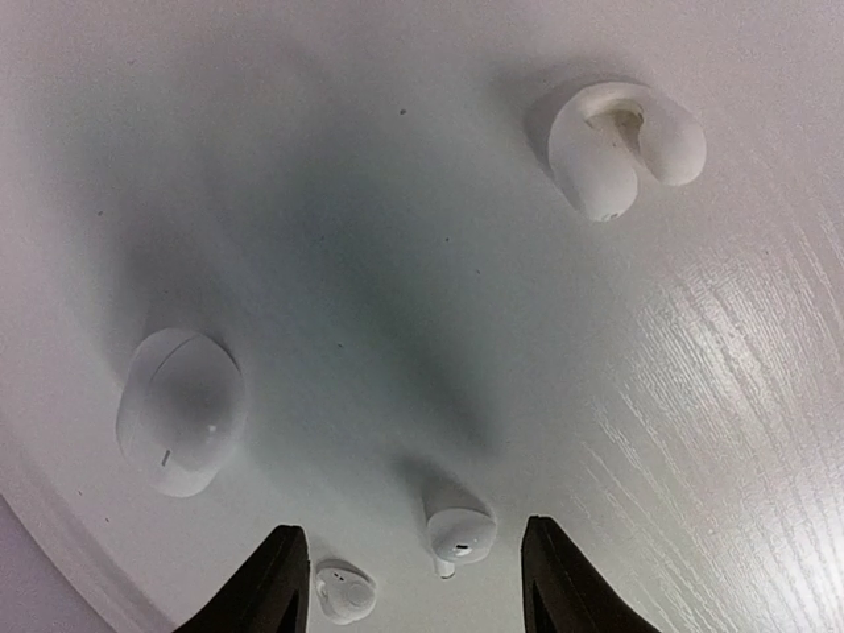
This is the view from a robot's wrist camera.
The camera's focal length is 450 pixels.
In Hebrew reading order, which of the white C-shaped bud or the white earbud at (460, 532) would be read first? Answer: the white C-shaped bud
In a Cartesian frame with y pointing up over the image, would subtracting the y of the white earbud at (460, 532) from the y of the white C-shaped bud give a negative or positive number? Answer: positive
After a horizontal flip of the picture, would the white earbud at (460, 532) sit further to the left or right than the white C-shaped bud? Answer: right
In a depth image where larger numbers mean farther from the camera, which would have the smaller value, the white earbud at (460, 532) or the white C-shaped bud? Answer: the white C-shaped bud
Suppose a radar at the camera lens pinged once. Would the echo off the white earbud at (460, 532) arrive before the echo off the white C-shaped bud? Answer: no
